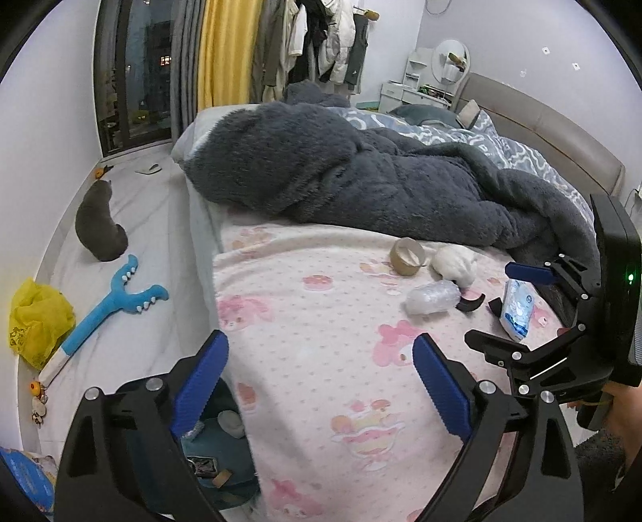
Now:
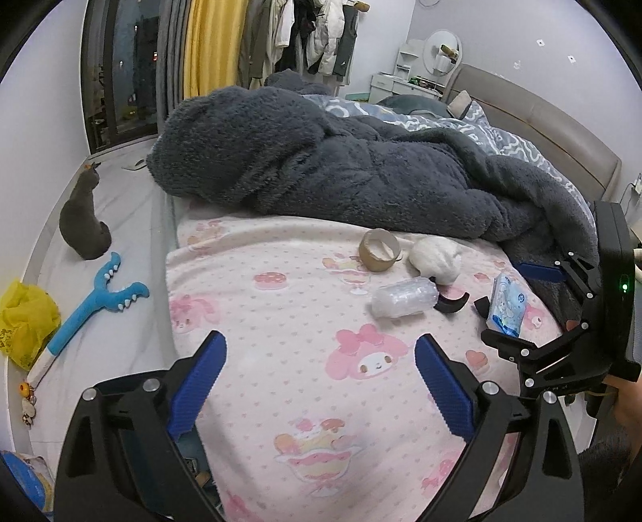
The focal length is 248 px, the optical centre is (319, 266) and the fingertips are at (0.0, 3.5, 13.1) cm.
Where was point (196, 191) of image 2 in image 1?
[240, 199]
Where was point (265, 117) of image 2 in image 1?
[309, 134]
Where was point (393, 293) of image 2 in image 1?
[426, 293]
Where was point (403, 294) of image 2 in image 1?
[434, 293]
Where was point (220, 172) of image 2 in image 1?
[266, 182]
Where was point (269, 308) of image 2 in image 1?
[318, 306]
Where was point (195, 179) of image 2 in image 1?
[242, 187]
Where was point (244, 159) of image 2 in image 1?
[290, 172]
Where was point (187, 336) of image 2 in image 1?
[240, 333]
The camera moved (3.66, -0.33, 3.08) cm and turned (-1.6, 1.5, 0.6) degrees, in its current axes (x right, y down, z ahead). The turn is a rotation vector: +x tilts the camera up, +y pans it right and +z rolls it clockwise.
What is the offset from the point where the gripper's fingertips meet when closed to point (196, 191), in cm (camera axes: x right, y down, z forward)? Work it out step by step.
Same point in image 1: (240, 199)
Lens distortion: too large to triangulate
Estimated depth ~ 25.1 cm
Right of the camera ~ -14.2 cm
Down from the camera ~ -8.7 cm
From the fingertips = (right, down, depth) - fingertips = (-14.2, -8.7, 25.1) - (0.0, 3.5, 13.1) = (-14.2, -12.2, 12.0) cm
If I closed now, would that point be between the fingertips? no
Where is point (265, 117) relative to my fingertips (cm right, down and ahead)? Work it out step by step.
Same point in image 1: (309, 134)
Lens distortion: too large to triangulate
Estimated depth ~ 22.0 cm
Right of the camera ~ -5.7 cm
Down from the camera ~ -15.5 cm
From the fingertips = (right, down, depth) - fingertips = (-5.7, -15.5, 22.0) - (0.0, 3.5, 13.1) = (-5.7, -19.0, 8.9) cm
If I closed now, would that point be between the fingertips? no
